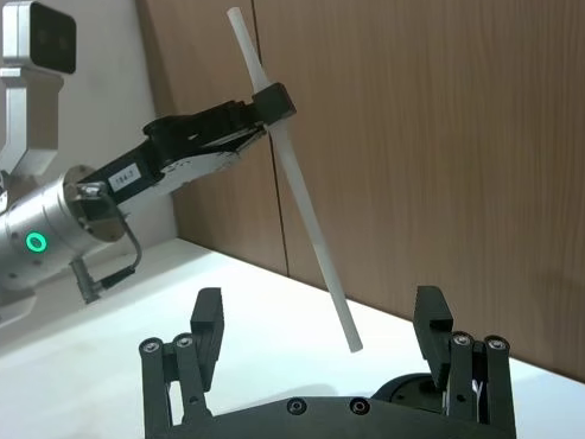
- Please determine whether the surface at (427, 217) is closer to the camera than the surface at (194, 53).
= Yes
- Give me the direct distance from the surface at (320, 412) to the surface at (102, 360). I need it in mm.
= 572
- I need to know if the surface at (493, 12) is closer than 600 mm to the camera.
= Yes
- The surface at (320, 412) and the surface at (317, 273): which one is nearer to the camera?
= surface at (320, 412)
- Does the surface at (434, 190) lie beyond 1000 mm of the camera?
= No
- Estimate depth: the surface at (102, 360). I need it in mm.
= 607
